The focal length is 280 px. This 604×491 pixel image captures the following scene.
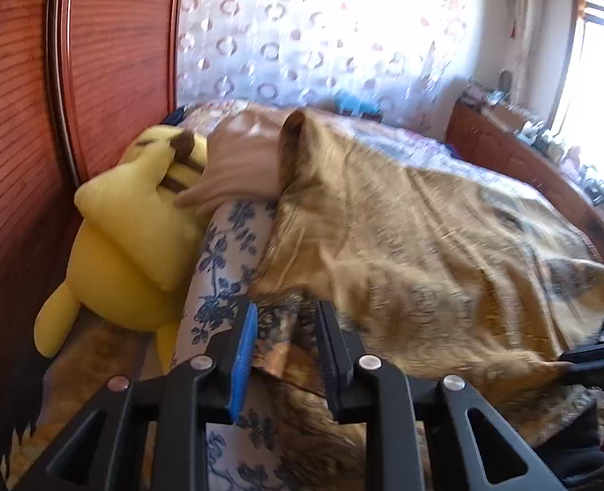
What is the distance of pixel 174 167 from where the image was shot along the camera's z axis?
0.418m

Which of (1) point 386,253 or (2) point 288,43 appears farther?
(2) point 288,43

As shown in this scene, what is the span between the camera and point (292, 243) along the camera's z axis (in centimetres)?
19.5

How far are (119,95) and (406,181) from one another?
79.5 centimetres

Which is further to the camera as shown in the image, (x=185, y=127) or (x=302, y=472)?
(x=185, y=127)

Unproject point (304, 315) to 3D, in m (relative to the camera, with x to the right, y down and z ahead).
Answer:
(0.001, 0.037, 0.145)

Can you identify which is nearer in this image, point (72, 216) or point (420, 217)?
point (420, 217)

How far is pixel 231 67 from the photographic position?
1699mm

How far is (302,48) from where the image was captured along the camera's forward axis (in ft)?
5.412

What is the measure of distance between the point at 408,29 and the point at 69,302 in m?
2.385

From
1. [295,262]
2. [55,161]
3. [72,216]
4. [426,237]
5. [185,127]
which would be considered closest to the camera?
[295,262]

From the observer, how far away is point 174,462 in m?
0.040

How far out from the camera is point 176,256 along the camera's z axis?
0.316 meters

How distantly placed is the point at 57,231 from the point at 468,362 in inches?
29.57

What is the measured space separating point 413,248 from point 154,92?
1.072 metres

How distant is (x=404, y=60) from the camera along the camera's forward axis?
170.0 cm

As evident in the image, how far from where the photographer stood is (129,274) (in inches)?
11.48

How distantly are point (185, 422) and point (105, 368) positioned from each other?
386 mm

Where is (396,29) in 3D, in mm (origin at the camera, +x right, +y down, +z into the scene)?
(732, -1588, 1528)

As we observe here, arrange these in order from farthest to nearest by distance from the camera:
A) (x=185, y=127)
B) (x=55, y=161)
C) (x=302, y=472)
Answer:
(x=185, y=127)
(x=55, y=161)
(x=302, y=472)

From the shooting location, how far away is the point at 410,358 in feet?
0.487

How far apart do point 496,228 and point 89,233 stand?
0.523m

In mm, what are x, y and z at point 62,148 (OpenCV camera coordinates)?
(-541, -218, 430)
